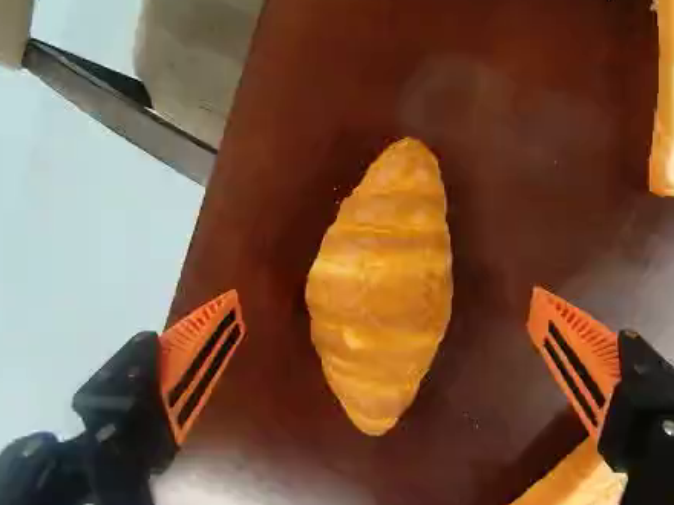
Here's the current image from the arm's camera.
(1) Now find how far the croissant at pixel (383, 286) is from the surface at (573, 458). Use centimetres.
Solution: 15.0
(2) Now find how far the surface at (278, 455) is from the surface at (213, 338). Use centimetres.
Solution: 10.3
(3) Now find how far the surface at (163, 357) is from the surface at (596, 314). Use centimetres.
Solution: 20.3
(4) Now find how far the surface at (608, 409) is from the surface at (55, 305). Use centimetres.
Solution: 130.0
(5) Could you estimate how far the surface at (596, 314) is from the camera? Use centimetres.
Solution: 18.2
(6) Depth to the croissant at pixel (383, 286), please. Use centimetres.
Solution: 15.1
